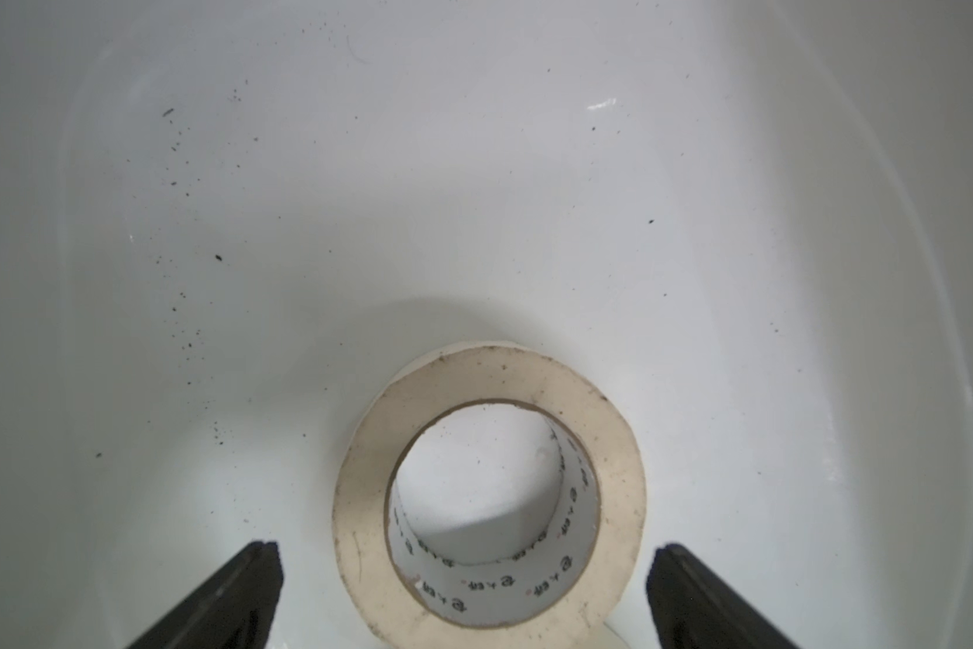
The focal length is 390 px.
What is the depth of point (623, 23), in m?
0.17
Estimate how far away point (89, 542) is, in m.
0.16
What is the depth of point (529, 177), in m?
0.17
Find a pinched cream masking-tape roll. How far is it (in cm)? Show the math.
Pixel: (476, 621)
Endpoints: (350, 445), (626, 583)
Size in pixels = sqrt((626 - 350)**2 + (583 - 445)**2) = 309 px
Physical size ~ 11.5 cm
Distance from the camera = focal length * physical size / size in pixels = 390 * 11.5 / 309 = 14.5 cm
